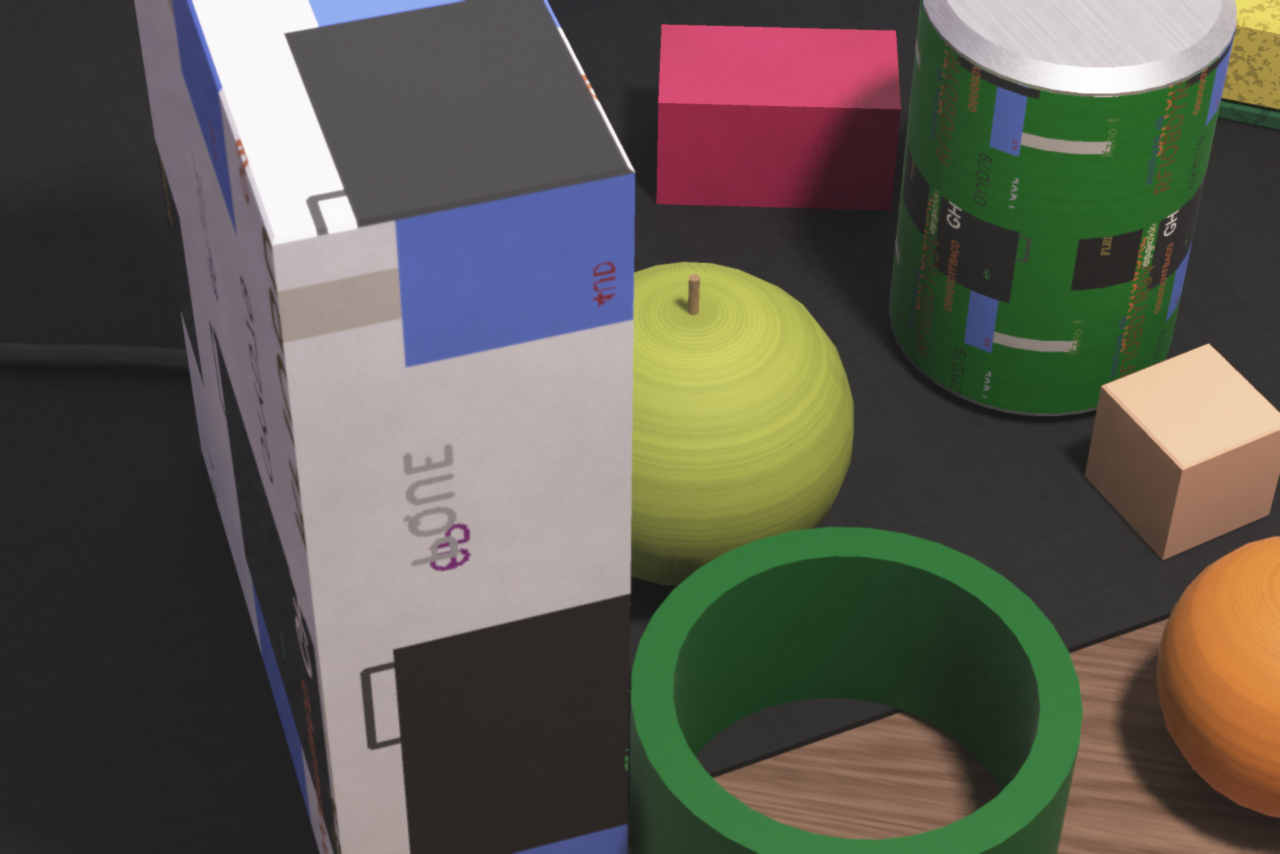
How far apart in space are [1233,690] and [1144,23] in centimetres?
15.9

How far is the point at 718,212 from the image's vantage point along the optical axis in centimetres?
73.3

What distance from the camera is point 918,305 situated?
0.670 meters

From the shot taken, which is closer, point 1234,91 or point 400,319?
point 400,319

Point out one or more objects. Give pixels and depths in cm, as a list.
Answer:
- block [777,117]: 71.3 cm

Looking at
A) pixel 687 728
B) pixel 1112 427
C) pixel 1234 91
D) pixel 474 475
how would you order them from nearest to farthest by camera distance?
pixel 474 475 → pixel 687 728 → pixel 1112 427 → pixel 1234 91

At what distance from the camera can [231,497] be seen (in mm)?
602

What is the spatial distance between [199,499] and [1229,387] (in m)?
0.252

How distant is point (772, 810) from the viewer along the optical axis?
0.588 m

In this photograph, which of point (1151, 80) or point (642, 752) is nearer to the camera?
point (642, 752)

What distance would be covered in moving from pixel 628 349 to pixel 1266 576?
18.1cm

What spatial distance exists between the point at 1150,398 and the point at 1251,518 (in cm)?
4.2

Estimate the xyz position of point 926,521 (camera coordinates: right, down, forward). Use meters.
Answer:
(0.070, 0.023, 0.649)

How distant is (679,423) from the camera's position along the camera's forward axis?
0.584 m

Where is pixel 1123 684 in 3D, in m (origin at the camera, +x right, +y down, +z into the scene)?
(0.112, 0.060, 0.615)

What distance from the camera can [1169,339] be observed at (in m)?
0.680

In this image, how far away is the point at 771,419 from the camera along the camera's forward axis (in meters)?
0.588

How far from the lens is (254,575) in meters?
0.586
